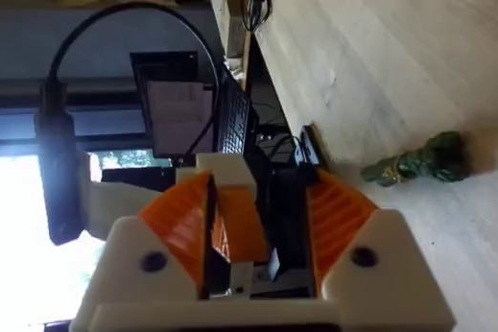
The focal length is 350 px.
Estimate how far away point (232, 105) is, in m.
1.059
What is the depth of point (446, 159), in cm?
23.8
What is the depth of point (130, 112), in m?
3.324
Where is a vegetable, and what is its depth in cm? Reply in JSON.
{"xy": [419, 162], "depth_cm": 24.7}
